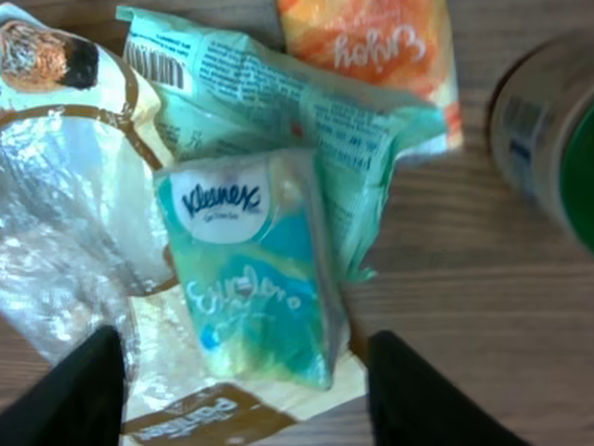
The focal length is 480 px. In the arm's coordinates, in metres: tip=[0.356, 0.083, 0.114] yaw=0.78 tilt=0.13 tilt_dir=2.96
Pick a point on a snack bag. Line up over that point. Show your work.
Snack bag: at (363, 5)
Spot straight below the gripper: (271, 240)
Offset right in the picture: about 0.027 m
Offset up in the picture: about 0.067 m
Picture right, in the arm's axes = (cos(yaw), sin(yaw)) = (cos(0.78), sin(0.78)) = (0.711, 0.703)
Picture up, in the arm's axes = (-sin(yaw), cos(yaw)) = (-0.703, 0.711)
Move = offset right * picture right + offset up * picture up = 0.027 * (0.711, 0.703) + 0.067 * (-0.703, 0.711) = (-0.028, 0.067) m
Goal = tip + move = (0.356, 0.083) + (-0.028, 0.067) = (0.328, 0.150) m
Distance to move = sqrt((-0.028)^2 + 0.067^2) = 0.073 m
Lined up to begin with (within 0.02 m)? 0.073 >= 0.02, so no
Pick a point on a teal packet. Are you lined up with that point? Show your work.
Teal packet: at (251, 101)
Spot straight below the gripper: (271, 240)
Offset right in the picture: about -0.009 m
Offset up in the picture: about 0.036 m
Picture right, in the arm's axes = (cos(yaw), sin(yaw)) = (cos(0.78), sin(0.78)) = (0.711, 0.703)
Picture up, in the arm's axes = (-sin(yaw), cos(yaw)) = (-0.703, 0.711)
Move = offset right * picture right + offset up * picture up = -0.009 * (0.711, 0.703) + 0.036 * (-0.703, 0.711) = (-0.032, 0.019) m
Goal = tip + move = (0.356, 0.083) + (-0.032, 0.019) = (0.324, 0.102) m
Distance to move = sqrt((-0.032)^2 + 0.019^2) = 0.037 m
Lined up (within 0.02 m)? 0.037 >= 0.02, so no
